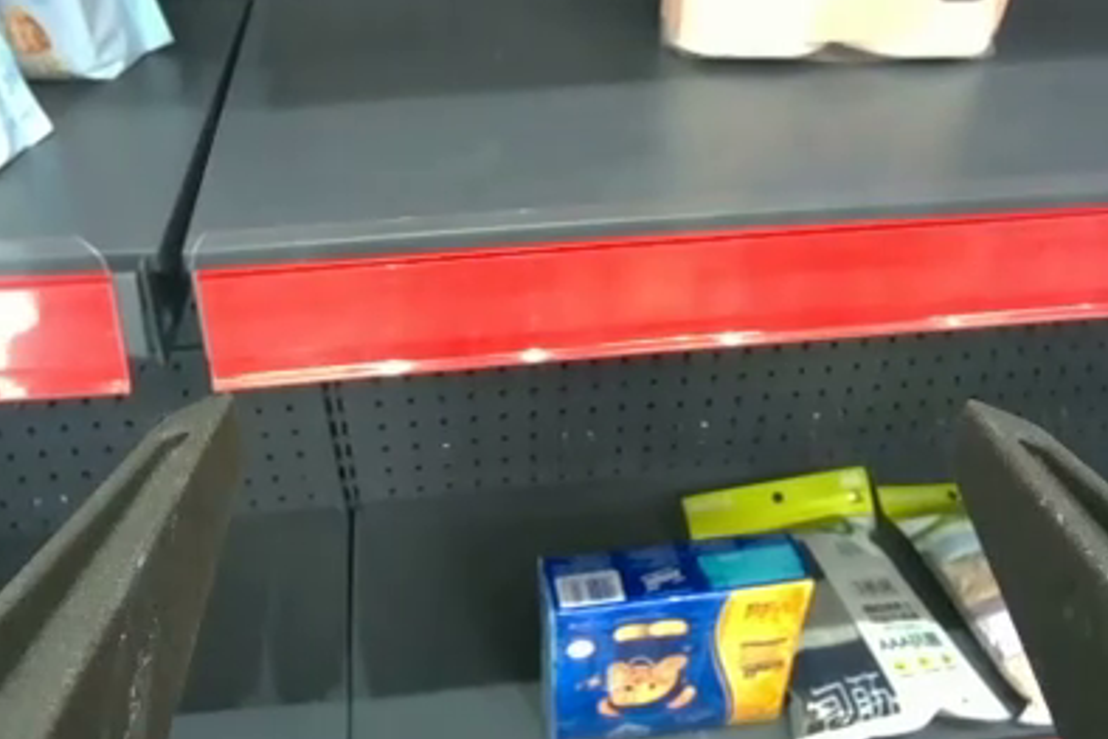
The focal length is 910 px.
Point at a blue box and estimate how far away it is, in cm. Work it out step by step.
Pixel: (676, 619)
Edges: (546, 653), (800, 625)
Span in pixels = √((800 − 546)² + (653 − 625)²) = 256 px
Physical span ≈ 16.3 cm
Depth = focal length × physical span / span in pixels = 910 × 16.3 / 256 = 57.9 cm
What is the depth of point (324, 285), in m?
0.30
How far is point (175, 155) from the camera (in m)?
0.35
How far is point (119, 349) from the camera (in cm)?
29.7
